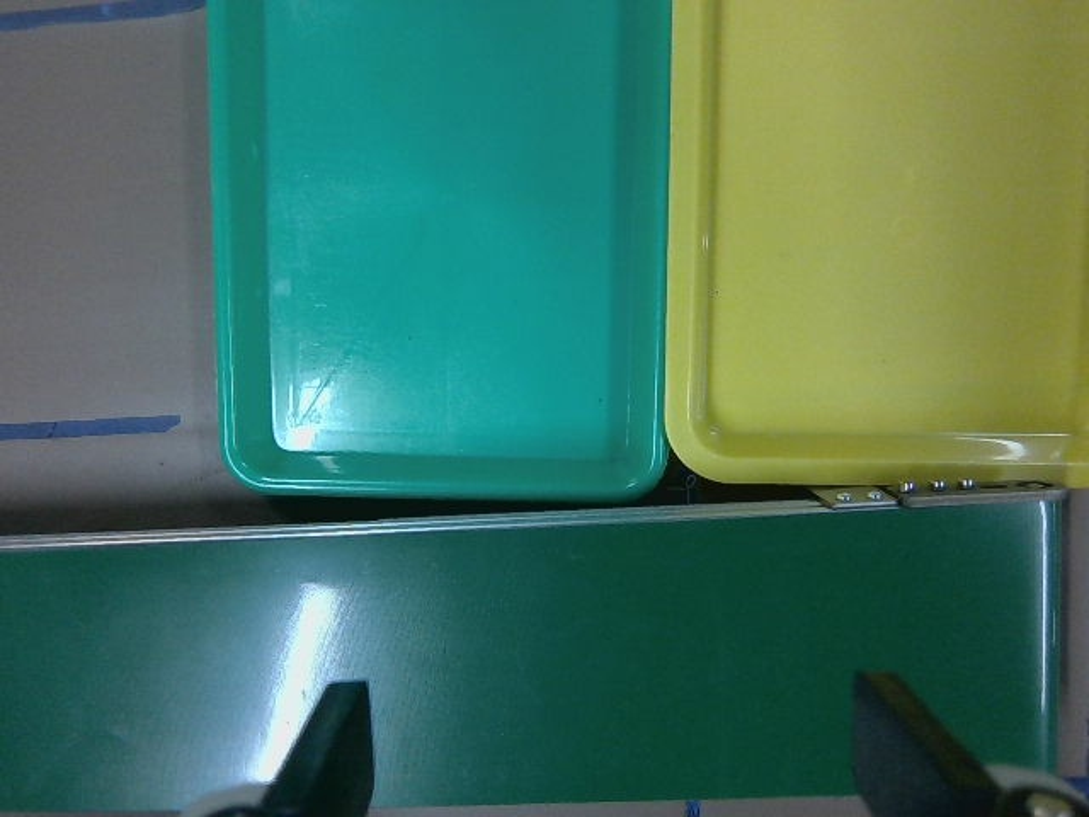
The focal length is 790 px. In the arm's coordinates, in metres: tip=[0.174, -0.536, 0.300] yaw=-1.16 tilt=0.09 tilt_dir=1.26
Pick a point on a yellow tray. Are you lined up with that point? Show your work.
Yellow tray: at (878, 245)
Where the gripper would land: (604, 485)
Offset right in the image ≈ 0.154 m
Offset up in the image ≈ 0.128 m
Image right, in the arm's axes = (cos(yaw), sin(yaw)) = (cos(-1.16), sin(-1.16)) = (0.399, -0.917)
Image up, in the arm's axes = (-sin(yaw), cos(yaw)) = (0.917, 0.399)
Move = offset right × image right + offset up × image up = 0.154 × (0.399, -0.917) + 0.128 × (0.917, 0.399) = (0.179, -0.090) m
Goal = tip + move = (0.174, -0.536) + (0.179, -0.090) = (0.353, -0.626) m
Length of the move = √(0.179² + (-0.090)²) = 0.200 m
Lined up (within 0.02 m)? 0.200 ≥ 0.02, so no
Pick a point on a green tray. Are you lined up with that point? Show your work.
Green tray: at (439, 171)
Where the gripper would land: (604, 485)
Offset right in the image ≈ -0.090 m
Offset up in the image ≈ 0.178 m
Image right, in the arm's axes = (cos(yaw), sin(yaw)) = (cos(-1.16), sin(-1.16)) = (0.399, -0.917)
Image up, in the arm's axes = (-sin(yaw), cos(yaw)) = (0.917, 0.399)
Move = offset right × image right + offset up × image up = -0.090 × (0.399, -0.917) + 0.178 × (0.917, 0.399) = (0.127, 0.154) m
Goal = tip + move = (0.174, -0.536) + (0.127, 0.154) = (0.301, -0.382) m
Length of the move = √(0.127² + 0.154²) = 0.200 m
Lined up (within 0.02 m)? 0.200 ≥ 0.02, so no
